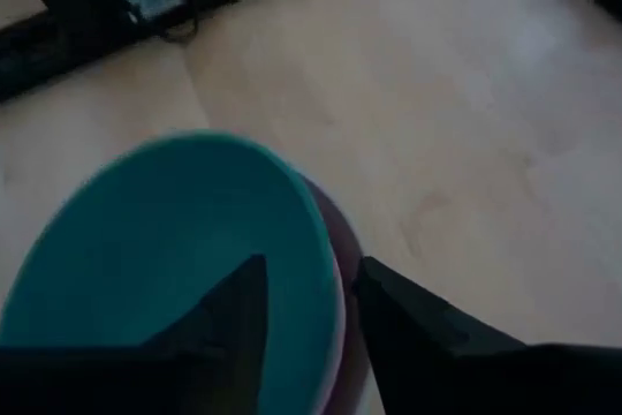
(1) Are my fingertips within 0.3 m of the bowl @ (154,241)?
[A] Yes [B] No
Solution: A
